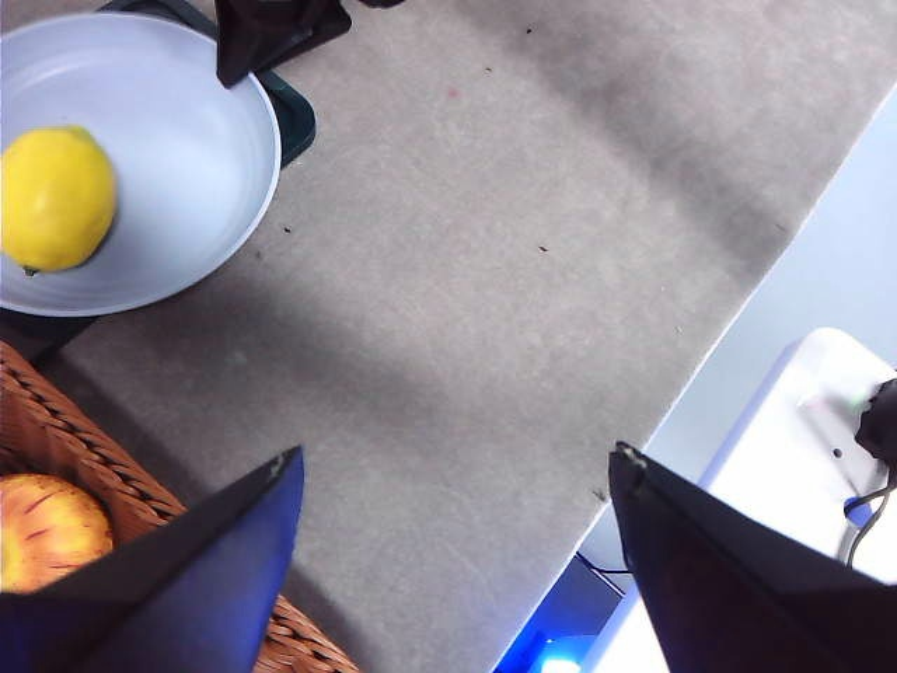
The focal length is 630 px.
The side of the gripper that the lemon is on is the left.
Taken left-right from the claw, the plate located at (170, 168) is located 180 millimeters to the left.
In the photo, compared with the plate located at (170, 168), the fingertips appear lower.
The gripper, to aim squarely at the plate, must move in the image up.
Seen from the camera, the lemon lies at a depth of 329 millimeters.
